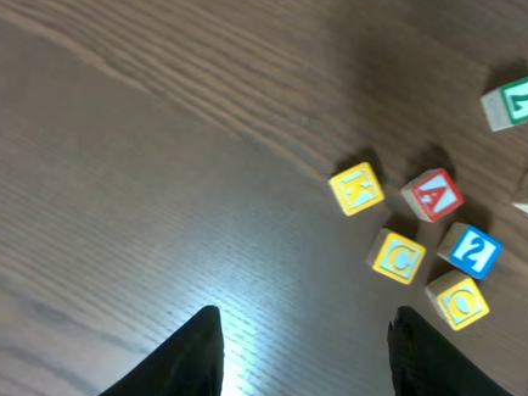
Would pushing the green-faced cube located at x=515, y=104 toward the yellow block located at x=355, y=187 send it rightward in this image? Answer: no
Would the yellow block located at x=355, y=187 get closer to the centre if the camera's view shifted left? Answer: no
